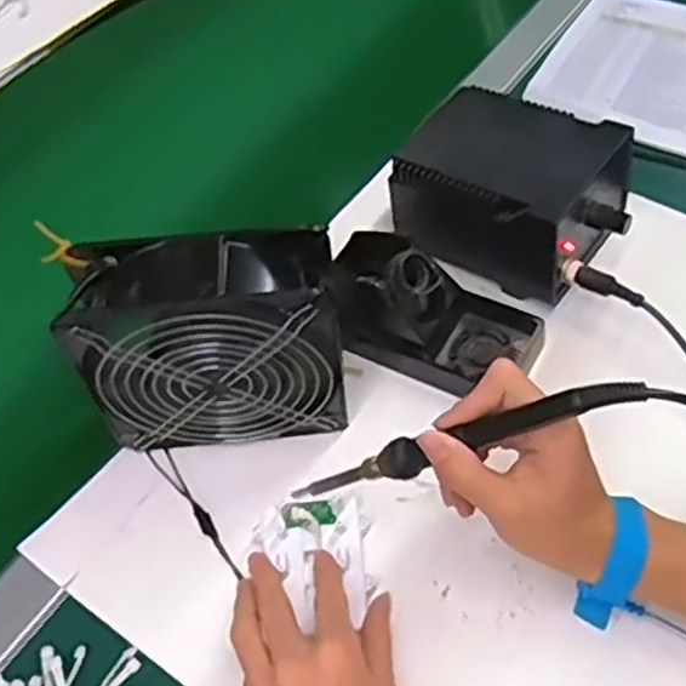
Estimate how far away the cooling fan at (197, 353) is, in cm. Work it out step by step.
Edges: (54, 338), (341, 338)
Real size ≈ 17.7 cm
Apparent size = 341 - 54 = 287 px
Focal length ≈ 810 px
Distance = focal length × real size / apparent size = 810 × 17.7 / 287 = 50.0 cm
